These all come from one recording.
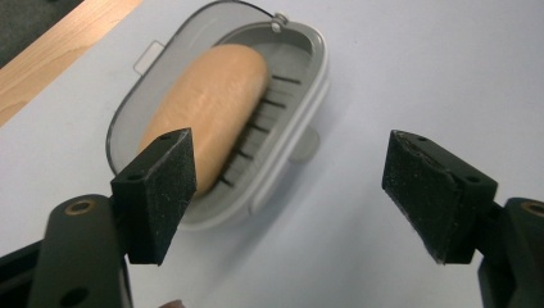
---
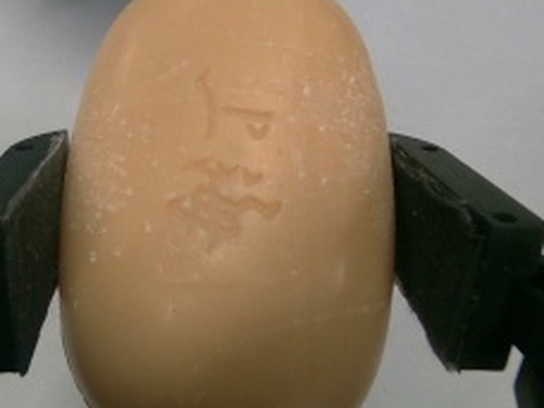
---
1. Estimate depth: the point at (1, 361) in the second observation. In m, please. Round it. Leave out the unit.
0.07
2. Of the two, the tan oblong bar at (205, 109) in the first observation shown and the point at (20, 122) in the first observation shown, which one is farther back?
point at (20, 122) in the first observation shown
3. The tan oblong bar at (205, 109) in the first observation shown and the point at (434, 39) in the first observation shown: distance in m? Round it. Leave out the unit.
0.18
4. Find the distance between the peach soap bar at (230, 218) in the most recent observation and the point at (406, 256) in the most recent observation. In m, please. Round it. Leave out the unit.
0.04
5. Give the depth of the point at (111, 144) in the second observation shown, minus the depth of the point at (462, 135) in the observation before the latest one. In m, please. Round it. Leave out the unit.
-0.10
